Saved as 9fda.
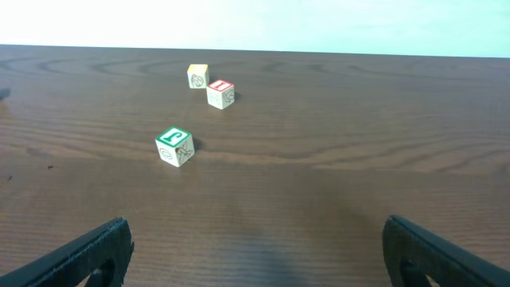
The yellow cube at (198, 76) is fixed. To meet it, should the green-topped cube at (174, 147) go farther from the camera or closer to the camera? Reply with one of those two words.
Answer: farther
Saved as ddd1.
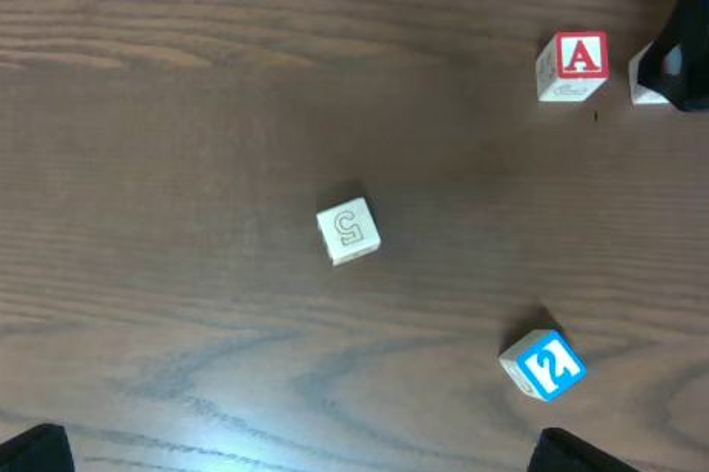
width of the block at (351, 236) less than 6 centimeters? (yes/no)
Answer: yes
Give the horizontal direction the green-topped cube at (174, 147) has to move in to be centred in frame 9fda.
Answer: right
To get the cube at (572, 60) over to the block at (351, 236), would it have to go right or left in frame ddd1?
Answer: left
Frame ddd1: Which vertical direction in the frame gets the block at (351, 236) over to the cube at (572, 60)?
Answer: up
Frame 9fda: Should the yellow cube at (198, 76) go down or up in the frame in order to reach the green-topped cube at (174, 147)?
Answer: down
